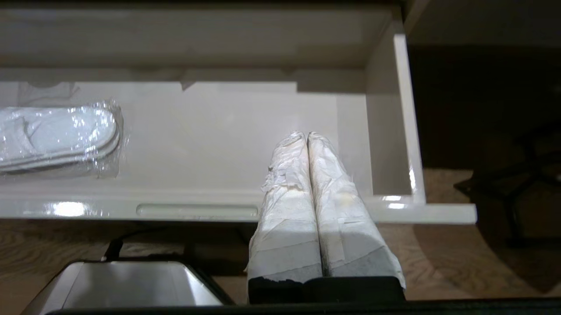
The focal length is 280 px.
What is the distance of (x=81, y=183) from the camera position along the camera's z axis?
19.71 inches

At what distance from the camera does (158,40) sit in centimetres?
47.6

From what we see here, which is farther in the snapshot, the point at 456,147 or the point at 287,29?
the point at 456,147

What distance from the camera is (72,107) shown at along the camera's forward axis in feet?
1.668

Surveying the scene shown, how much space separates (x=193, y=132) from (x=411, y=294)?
0.740m

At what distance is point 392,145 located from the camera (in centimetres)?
40.7

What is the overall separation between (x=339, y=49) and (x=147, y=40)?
0.331 meters

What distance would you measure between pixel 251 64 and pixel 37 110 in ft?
1.299

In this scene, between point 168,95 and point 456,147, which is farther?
point 456,147

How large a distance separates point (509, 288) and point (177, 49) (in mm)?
1058

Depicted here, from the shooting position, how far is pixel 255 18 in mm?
428

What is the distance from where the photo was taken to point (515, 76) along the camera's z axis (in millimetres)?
998

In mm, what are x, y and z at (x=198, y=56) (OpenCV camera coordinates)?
(-154, -188, 520)

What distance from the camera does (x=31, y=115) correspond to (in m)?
0.496

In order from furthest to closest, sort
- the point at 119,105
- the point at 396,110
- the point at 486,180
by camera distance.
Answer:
the point at 486,180 > the point at 119,105 > the point at 396,110

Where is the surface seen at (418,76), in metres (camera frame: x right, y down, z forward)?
(0.485, -0.292, 1.005)

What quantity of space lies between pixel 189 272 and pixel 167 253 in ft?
0.928

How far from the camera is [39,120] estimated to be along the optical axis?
49.2 centimetres

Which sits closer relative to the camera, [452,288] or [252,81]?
[252,81]

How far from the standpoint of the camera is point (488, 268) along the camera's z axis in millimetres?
817

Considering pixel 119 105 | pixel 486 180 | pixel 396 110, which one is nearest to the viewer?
pixel 396 110

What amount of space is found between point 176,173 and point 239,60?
0.789 feet

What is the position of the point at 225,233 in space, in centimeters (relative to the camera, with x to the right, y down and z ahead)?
(-16.9, 22.4, 83.7)
